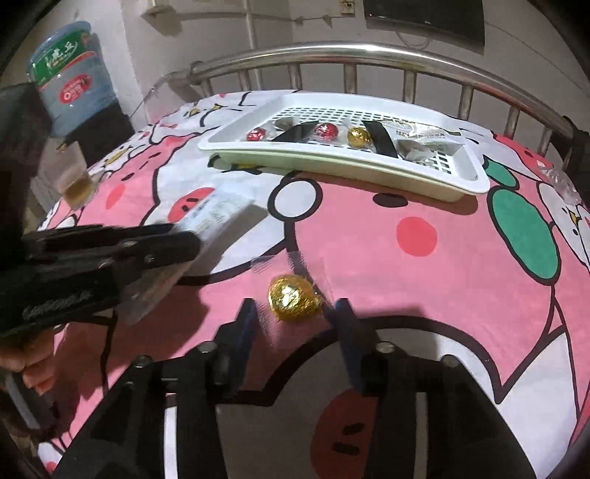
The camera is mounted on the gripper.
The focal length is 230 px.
Determine whether the spot at pixel <156, 100> is located at a distance greater than 900 millimetres from the camera.
=> No
So how much further back is the spot at pixel <269, 67> than the spot at pixel <471, 133>, then? In millimetres, please. No need to be exact.
=> Approximately 148 millimetres.
Between the spot at pixel <156, 100> and the spot at pixel <269, 67>, what's the distance? In millimetres, please. No need to be exact.
=> Close to 360 millimetres.
The spot at pixel <238, 199> is how far from the camera? In millimetres, please. No need to be exact.
=> The depth is 159 millimetres.
Check: the spot at pixel <397, 83> nearer than 200 millimetres to camera?
=> No
The spot at pixel <388, 258> is how far from the camera? In millimetres, please. No need to be exact.
=> 147 millimetres.
Camera distance of the spot at pixel <137, 141>? In millimetres, please. No need to be exact.
=> It's 383 millimetres away.
